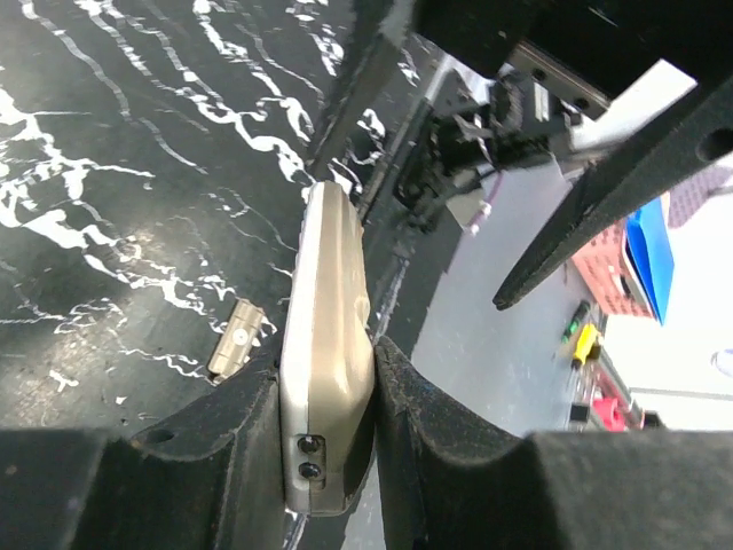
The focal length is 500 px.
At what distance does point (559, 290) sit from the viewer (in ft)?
2.507

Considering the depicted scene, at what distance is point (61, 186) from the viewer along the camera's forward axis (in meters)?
0.271

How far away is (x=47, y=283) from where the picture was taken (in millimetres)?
262

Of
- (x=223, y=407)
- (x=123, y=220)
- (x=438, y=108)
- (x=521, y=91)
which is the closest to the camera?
(x=223, y=407)

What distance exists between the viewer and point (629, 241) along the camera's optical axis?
2.475ft

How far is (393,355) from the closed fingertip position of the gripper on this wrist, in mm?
34

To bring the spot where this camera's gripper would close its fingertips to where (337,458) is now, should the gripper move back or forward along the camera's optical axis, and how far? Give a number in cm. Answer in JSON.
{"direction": "back", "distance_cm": 4.2}

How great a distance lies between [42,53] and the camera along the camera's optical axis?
0.269m

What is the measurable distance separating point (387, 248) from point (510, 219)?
25.7cm

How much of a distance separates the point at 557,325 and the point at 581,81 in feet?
2.014

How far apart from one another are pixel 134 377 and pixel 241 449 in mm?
262

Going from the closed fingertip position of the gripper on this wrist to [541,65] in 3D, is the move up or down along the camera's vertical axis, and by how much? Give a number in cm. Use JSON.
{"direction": "up", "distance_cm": 9.8}

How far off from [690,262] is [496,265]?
2336mm

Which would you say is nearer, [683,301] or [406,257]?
[406,257]

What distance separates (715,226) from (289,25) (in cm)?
277.0

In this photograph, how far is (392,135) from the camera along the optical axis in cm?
49.7

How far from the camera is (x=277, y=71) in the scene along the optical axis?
1.296ft

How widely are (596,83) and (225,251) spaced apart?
9.84 inches

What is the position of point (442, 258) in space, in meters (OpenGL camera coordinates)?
(0.082, 0.018, -0.543)

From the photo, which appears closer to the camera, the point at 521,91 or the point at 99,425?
the point at 99,425

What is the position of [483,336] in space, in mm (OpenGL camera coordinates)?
(138, -73, -594)

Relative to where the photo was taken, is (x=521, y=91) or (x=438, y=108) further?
(x=438, y=108)

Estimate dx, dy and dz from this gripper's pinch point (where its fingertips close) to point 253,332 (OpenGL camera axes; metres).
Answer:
(-0.071, -0.023, -0.206)

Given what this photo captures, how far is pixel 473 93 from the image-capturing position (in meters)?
0.606

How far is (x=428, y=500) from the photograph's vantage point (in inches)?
2.22

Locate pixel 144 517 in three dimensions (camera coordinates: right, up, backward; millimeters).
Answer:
(-19, -21, -41)

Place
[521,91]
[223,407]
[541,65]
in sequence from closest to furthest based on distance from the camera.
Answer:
1. [223,407]
2. [541,65]
3. [521,91]
